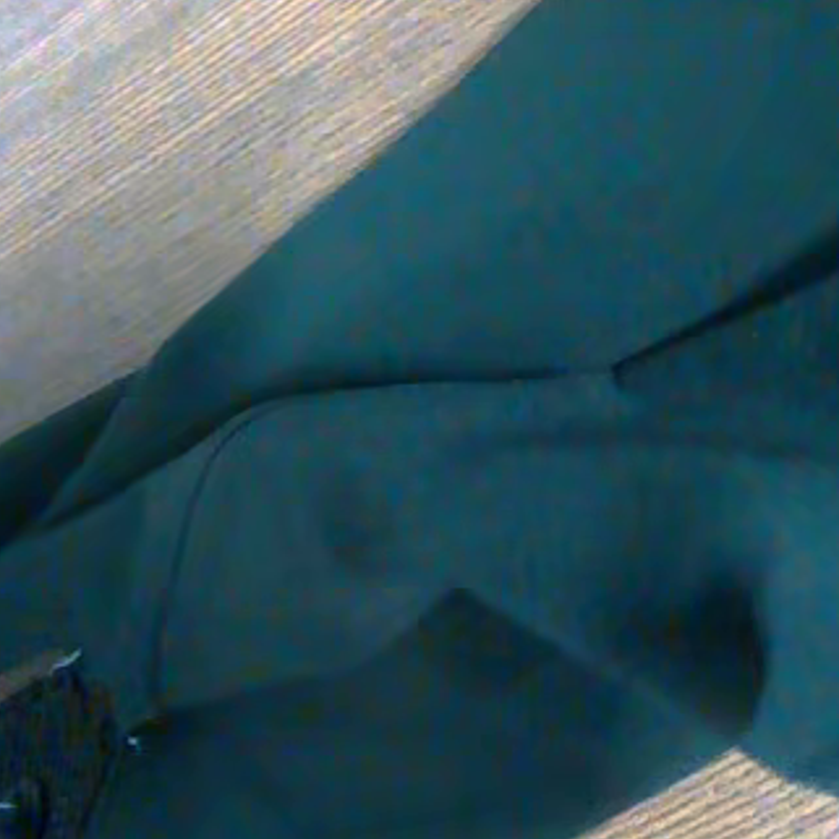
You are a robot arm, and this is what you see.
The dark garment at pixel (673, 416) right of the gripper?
yep
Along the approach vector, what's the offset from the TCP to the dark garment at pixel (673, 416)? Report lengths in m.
0.077 meters
